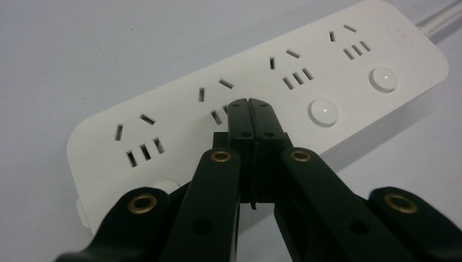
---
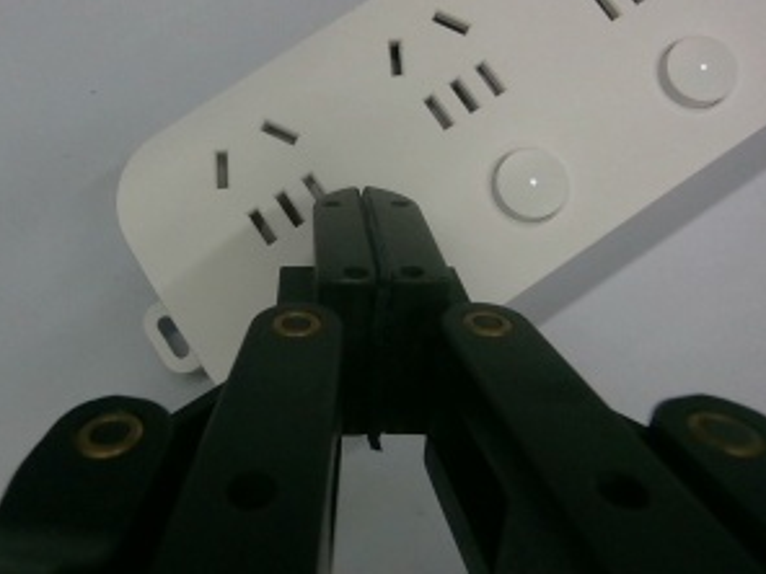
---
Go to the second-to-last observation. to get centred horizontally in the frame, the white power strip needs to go left.
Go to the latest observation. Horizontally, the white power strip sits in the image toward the right.
